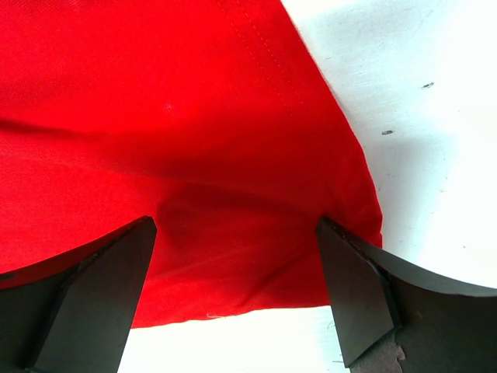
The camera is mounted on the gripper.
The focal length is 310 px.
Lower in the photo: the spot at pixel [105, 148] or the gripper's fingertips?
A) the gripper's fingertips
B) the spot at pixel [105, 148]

A) the gripper's fingertips

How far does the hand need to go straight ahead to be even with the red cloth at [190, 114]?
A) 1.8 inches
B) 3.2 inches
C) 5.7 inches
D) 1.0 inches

D) 1.0 inches

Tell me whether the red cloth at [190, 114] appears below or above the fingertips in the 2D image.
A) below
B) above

B) above

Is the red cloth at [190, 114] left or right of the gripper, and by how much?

left 0.7 inches

